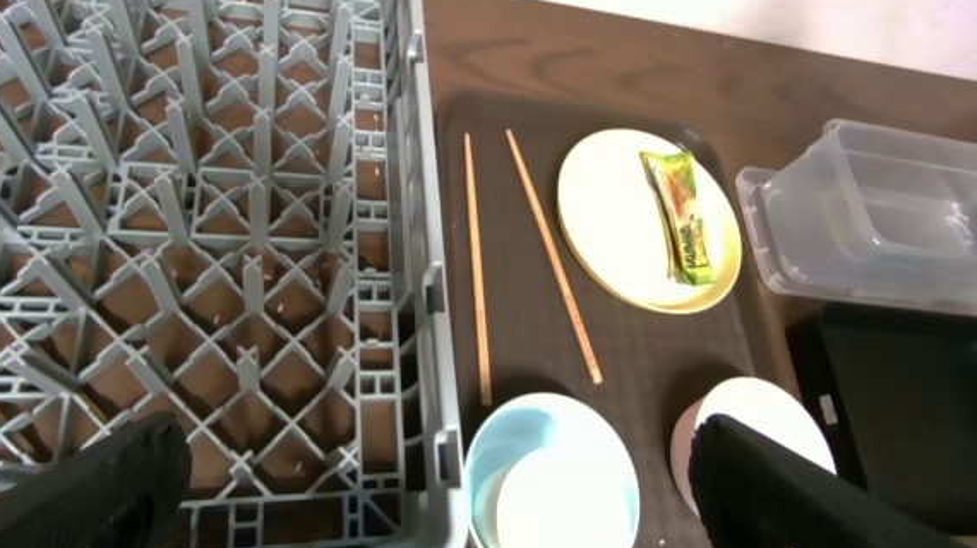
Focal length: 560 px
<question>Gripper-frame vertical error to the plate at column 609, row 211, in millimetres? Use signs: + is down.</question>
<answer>120</answer>
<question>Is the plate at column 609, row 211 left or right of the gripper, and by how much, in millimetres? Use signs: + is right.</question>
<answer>161</answer>
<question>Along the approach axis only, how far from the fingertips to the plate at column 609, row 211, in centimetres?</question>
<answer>40.1</answer>
